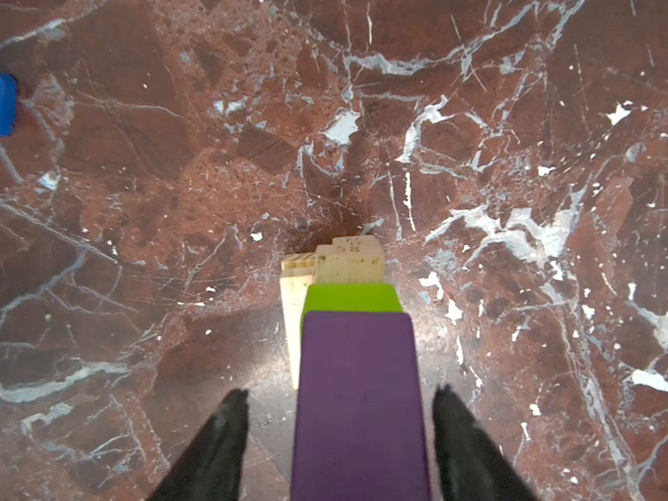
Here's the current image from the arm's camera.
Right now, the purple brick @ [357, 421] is 16 millimeters from the gripper tips.
